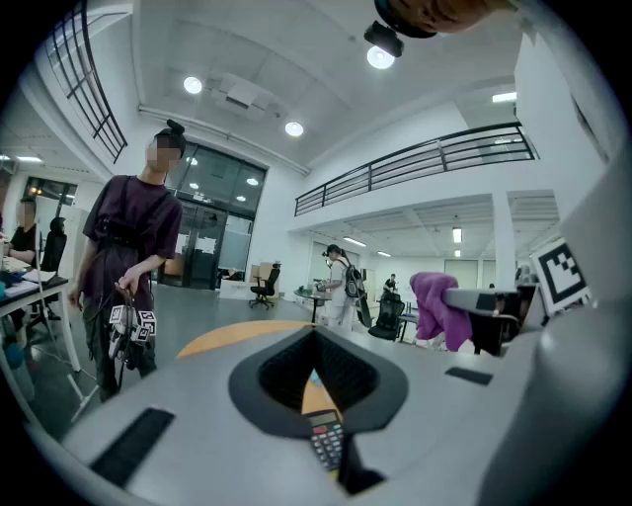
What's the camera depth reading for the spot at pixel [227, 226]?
Somewhere near 4.11 m.
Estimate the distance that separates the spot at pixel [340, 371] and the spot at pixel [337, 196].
About 4.04 m, straight-line.
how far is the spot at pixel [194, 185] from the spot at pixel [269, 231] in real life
Around 2.67 m, point to point.
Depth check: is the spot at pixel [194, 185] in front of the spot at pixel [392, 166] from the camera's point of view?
No.
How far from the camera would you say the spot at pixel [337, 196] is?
Estimated at 3.76 m.
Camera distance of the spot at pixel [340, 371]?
It's 0.08 m away.
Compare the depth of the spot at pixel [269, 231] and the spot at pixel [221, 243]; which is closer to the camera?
Should be the spot at pixel [221, 243].
